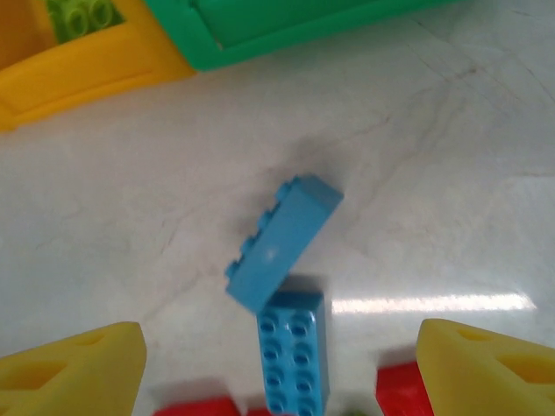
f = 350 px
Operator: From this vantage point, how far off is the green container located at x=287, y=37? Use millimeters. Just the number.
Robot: 125
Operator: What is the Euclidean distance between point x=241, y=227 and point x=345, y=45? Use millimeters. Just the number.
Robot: 103
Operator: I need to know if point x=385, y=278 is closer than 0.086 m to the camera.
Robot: no
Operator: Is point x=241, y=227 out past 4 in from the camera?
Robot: yes
